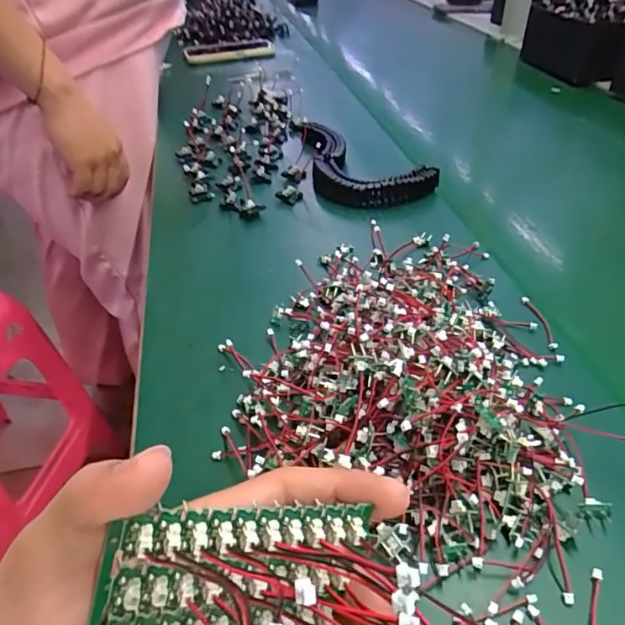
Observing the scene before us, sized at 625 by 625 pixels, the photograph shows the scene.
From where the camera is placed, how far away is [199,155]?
604 millimetres

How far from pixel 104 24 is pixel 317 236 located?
0.41 m

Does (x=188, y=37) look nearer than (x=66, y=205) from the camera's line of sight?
No

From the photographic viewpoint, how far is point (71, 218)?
26.91 inches

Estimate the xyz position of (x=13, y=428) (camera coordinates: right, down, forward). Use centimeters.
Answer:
(-73.2, 28.3, 123.7)

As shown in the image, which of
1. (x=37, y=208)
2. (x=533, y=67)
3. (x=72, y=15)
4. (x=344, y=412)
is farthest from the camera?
(x=533, y=67)

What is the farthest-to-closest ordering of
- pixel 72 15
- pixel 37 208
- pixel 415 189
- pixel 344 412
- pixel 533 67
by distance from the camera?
pixel 533 67 → pixel 37 208 → pixel 72 15 → pixel 415 189 → pixel 344 412

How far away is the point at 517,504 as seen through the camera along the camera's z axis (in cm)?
25.9

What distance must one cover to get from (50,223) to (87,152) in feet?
0.58

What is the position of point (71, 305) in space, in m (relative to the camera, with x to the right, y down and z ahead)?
(-0.503, -0.015, 1.054)

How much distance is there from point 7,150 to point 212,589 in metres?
0.67

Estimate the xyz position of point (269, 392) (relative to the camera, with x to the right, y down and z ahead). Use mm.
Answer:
(-27, 50, 318)

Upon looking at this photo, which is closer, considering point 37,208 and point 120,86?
point 120,86

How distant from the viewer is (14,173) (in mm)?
657

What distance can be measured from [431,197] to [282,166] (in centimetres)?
19.0

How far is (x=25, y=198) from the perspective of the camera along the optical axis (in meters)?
0.69

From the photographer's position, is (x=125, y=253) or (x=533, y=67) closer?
(x=125, y=253)

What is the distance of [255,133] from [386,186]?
25.4 centimetres

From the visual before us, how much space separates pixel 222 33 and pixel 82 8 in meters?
0.52

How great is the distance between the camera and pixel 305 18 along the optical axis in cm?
148.4

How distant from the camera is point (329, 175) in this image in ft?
1.75

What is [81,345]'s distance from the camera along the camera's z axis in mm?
1103

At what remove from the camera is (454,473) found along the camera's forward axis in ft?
0.88
